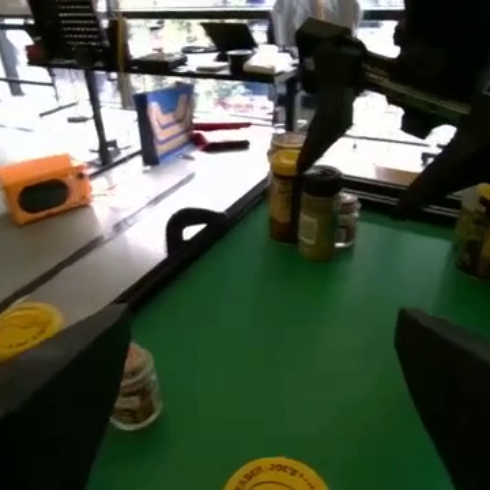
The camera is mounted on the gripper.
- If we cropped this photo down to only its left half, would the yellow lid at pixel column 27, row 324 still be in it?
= yes
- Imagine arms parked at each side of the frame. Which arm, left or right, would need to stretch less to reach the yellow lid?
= left
